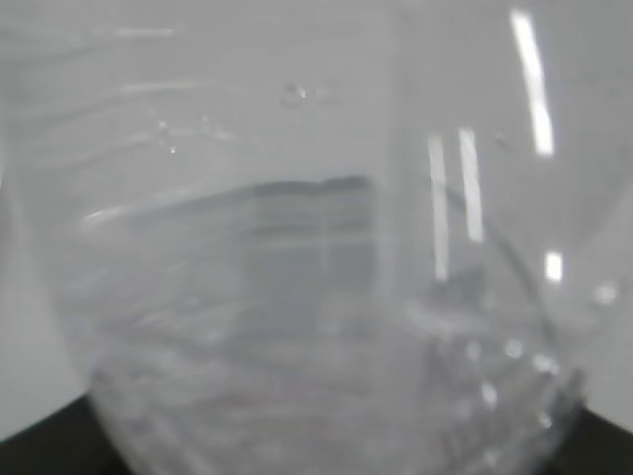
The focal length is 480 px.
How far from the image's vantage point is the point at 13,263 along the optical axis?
0.39 meters

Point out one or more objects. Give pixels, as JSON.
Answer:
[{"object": "clear ribbed bottle", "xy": [316, 257]}]
